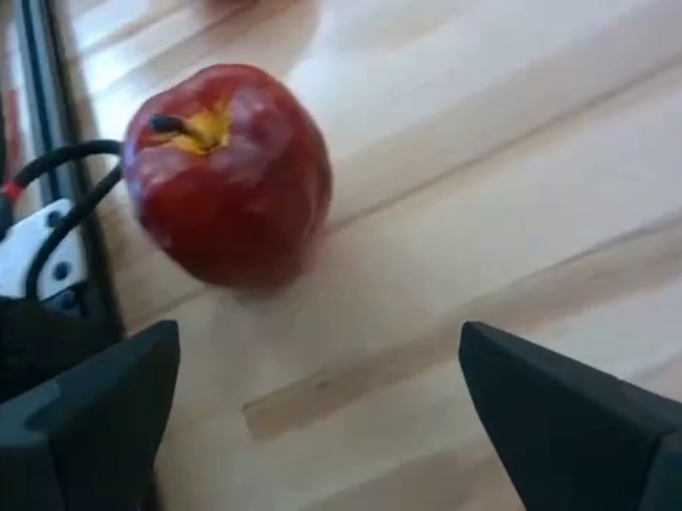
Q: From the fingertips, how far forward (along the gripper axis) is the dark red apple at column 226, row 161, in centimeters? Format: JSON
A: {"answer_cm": 4.4}
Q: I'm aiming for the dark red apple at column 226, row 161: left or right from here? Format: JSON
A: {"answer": "left"}
